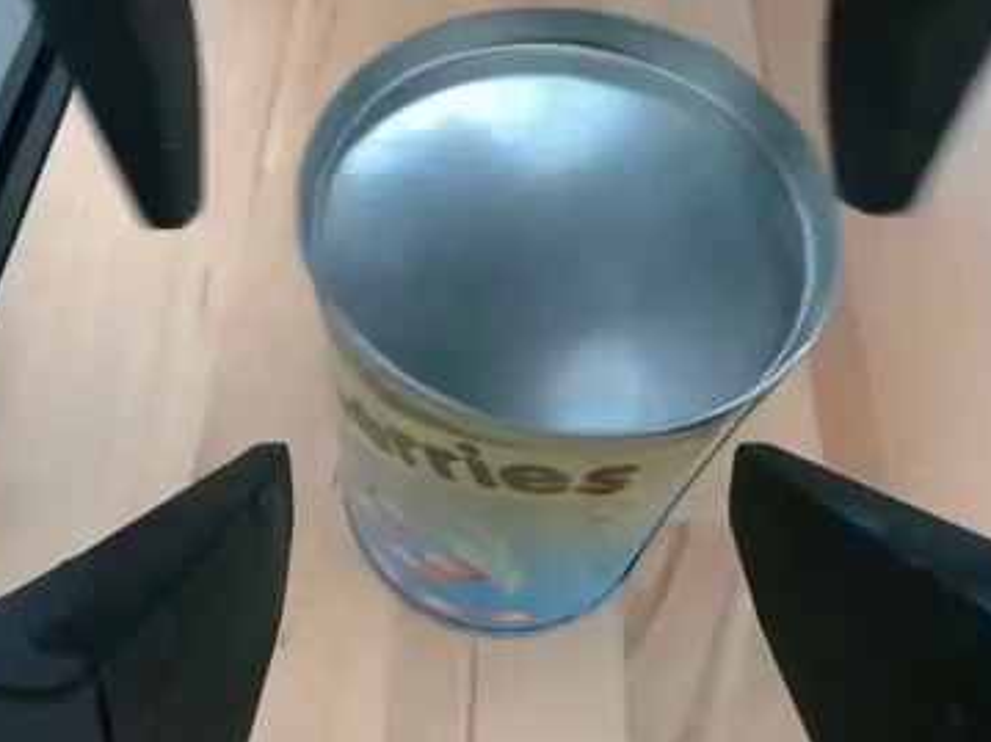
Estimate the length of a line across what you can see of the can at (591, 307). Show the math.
True size ≈ 5.6 cm
Edges: (332, 351), (836, 267)
Size in pixels = √((836 - 332)² + (351 - 267)²) = 511 px
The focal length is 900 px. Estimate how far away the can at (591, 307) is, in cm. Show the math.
Depth = focal length · true size / size in pixels = 900 · 5.6 / 511 = 9.9 cm
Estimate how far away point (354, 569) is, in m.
0.184
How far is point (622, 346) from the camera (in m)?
0.093
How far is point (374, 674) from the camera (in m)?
0.173
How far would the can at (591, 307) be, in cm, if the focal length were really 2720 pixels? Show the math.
Depth = focal length · true size / size in pixels = 2720 · 5.6 / 511 = 29.8 cm
